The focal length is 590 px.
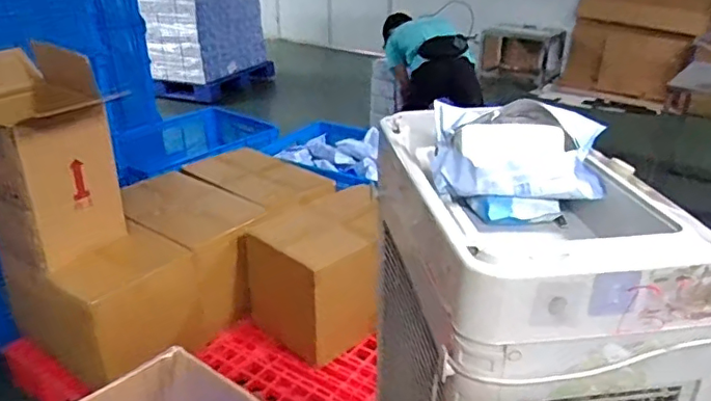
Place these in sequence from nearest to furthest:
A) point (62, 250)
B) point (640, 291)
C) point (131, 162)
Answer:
point (640, 291) < point (62, 250) < point (131, 162)

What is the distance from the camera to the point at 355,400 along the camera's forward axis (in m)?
1.779

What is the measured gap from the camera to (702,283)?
26.01 inches

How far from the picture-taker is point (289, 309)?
189.0 cm

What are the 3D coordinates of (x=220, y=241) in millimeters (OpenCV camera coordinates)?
(-437, 133, 1900)

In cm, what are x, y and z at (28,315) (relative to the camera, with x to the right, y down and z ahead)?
(-99.6, 35.0, 179.2)

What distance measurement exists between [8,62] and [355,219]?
1190 millimetres

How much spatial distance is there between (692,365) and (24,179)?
159.0cm

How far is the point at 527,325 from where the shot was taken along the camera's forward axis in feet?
2.131

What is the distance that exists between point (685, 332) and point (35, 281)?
168.8 cm

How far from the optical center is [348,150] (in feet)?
8.452

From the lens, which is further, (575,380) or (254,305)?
(254,305)

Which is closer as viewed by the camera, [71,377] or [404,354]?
[404,354]

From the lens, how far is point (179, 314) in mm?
1819

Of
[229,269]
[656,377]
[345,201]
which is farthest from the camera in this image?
[345,201]

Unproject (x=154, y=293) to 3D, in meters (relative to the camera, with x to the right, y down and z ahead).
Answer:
(-0.611, 0.282, 1.781)

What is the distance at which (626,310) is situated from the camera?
0.655m

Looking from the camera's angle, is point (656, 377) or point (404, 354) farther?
point (404, 354)

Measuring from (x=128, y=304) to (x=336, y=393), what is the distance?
26.81 inches

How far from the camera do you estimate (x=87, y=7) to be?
2.301 m

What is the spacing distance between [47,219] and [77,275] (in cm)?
17.7

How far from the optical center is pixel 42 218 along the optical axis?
1622 millimetres

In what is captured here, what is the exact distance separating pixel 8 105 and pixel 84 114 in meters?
0.219
